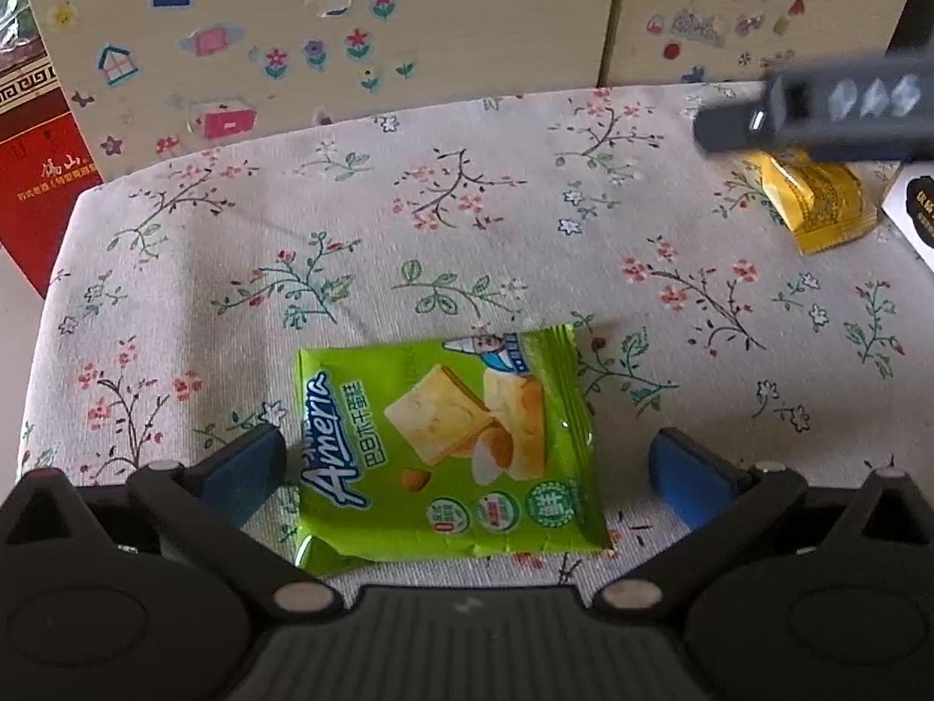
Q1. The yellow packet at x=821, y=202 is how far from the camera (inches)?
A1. Roughly 7.4 inches.

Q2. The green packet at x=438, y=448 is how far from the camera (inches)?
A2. Roughly 4.9 inches.

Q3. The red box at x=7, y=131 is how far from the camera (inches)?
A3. Roughly 12.7 inches.

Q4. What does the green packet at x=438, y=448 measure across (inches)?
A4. Roughly 2.7 inches.

